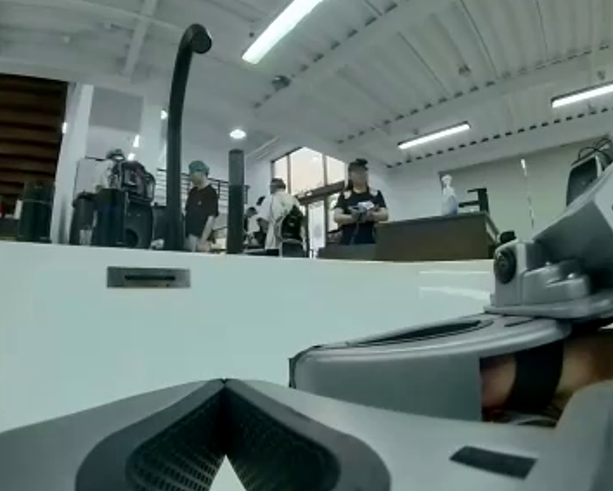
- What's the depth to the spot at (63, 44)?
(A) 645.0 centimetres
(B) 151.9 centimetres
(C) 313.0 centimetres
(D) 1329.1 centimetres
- B
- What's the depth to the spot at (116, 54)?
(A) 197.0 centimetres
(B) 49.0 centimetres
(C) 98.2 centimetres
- A
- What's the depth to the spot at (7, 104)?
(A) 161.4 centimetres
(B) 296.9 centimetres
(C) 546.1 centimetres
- A
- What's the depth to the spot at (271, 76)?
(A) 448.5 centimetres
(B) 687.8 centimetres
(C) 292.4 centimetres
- C
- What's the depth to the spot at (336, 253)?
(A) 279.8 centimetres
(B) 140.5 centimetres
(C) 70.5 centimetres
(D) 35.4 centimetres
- B
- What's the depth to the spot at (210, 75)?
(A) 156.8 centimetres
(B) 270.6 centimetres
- B
